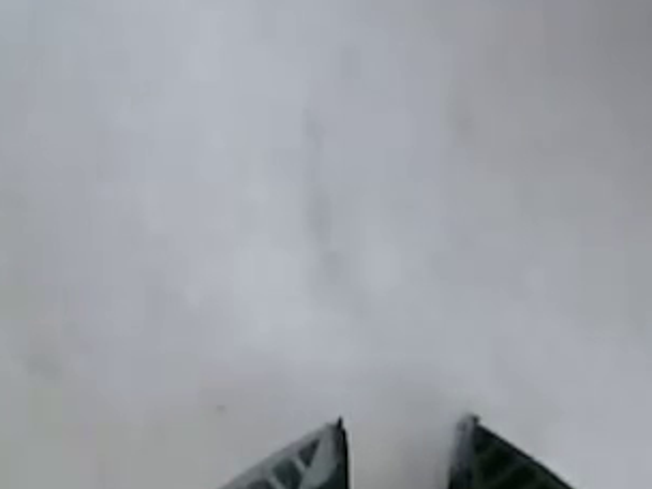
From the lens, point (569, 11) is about 5 inches away.
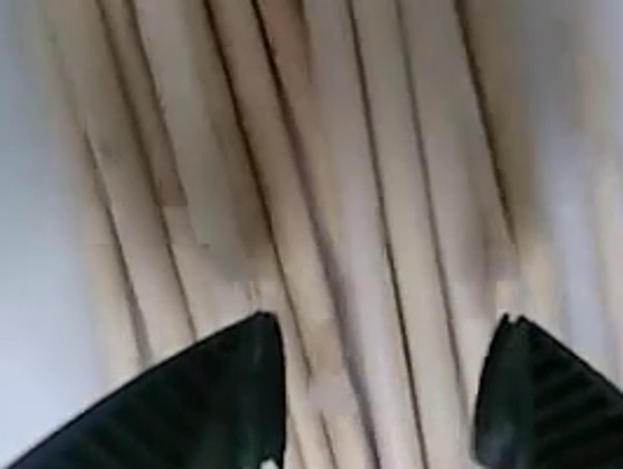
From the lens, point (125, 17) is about 5 inches away.
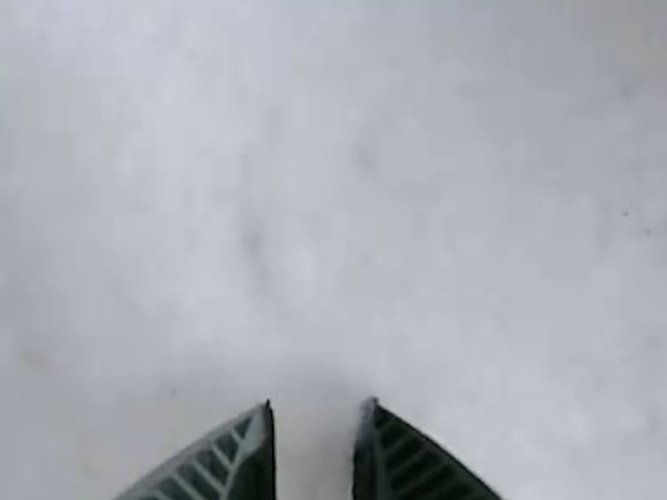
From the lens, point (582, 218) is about 5 inches away.
